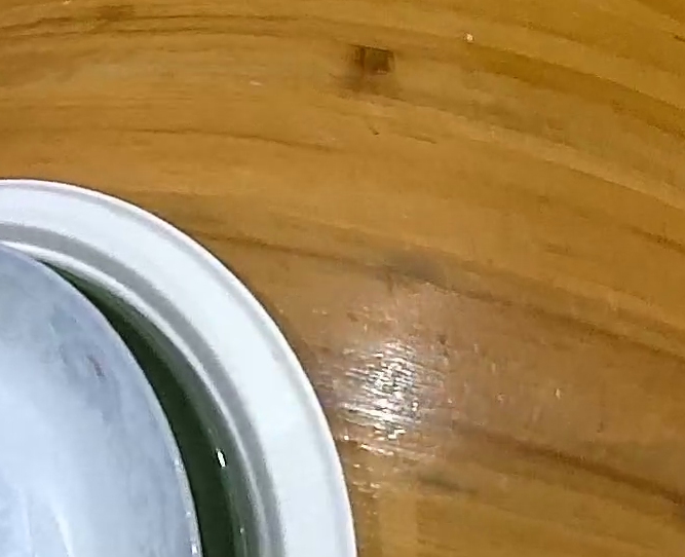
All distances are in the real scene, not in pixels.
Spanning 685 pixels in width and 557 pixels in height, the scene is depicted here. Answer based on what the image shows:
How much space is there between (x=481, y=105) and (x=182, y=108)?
9.4cm

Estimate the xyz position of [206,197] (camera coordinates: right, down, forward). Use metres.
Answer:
(-0.038, -0.024, 0.179)

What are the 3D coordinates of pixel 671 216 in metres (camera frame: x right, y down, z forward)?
(0.106, -0.026, 0.182)

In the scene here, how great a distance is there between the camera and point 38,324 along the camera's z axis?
0.434ft

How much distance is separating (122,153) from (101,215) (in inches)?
1.55

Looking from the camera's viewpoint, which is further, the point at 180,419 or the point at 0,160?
the point at 0,160

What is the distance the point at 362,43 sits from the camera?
20.6 centimetres

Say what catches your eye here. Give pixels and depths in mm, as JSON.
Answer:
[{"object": "dark green plate", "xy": [210, 426], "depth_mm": 132}, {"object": "wide white plate", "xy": [271, 387], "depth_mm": 136}]

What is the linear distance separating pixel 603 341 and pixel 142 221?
12.6cm

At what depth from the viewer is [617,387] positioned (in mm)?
158

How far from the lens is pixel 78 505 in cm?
12.8

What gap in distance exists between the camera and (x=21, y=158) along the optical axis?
0.188 meters

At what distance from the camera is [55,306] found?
0.128m

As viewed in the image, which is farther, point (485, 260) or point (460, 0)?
point (460, 0)

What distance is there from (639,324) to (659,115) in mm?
84

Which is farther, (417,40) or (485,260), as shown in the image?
(417,40)

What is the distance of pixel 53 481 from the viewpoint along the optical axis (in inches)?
5.13

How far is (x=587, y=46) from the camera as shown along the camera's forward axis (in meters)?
0.211
